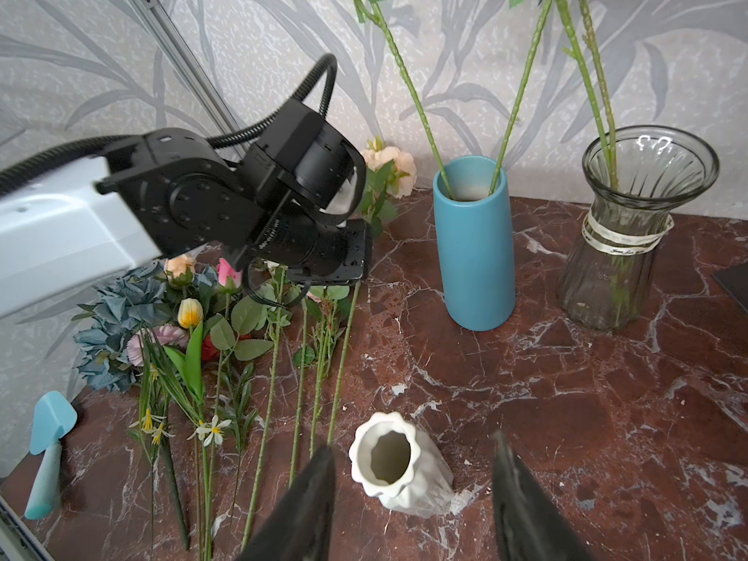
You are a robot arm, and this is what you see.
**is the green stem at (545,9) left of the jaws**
no

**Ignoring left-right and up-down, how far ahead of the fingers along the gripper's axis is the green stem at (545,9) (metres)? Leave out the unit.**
0.244

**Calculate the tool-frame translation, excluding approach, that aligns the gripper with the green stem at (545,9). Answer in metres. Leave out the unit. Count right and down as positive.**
[0.100, -0.146]

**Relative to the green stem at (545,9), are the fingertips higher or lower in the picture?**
lower

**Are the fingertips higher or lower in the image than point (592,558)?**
higher

